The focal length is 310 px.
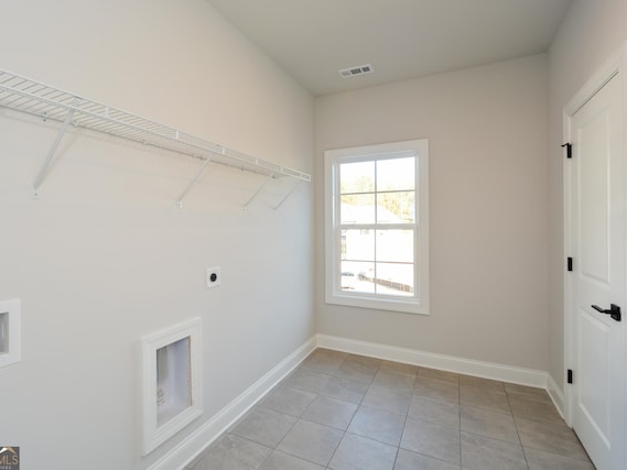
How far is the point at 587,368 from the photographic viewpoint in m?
1.94

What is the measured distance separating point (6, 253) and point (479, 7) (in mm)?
2885

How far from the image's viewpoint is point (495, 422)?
2209mm

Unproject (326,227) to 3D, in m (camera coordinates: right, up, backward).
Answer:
(0.14, 0.09, -3.45)

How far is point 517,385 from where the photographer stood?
2716mm

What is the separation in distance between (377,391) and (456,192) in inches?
75.0

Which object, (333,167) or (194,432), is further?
(333,167)

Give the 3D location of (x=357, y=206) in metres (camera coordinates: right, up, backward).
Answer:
(0.47, 0.31, -3.39)

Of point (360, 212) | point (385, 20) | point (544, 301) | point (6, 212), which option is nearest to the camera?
point (6, 212)

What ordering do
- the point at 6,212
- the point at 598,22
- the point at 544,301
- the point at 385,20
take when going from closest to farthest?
the point at 6,212
the point at 598,22
the point at 385,20
the point at 544,301

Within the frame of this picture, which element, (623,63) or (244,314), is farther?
(244,314)

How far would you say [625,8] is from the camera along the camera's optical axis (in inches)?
59.2

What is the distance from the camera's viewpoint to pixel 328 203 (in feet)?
11.3

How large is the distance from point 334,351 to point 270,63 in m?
2.89

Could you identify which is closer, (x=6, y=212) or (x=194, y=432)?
(x=6, y=212)

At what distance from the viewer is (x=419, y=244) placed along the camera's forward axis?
3083mm

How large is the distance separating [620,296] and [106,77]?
263cm

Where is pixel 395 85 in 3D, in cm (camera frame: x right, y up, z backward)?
(80, 149, -311)

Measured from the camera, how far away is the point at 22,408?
1.10 metres

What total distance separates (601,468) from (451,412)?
2.62ft

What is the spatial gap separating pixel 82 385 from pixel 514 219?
318 cm

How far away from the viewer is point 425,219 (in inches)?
119

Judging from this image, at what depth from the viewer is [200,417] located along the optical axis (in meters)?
1.89
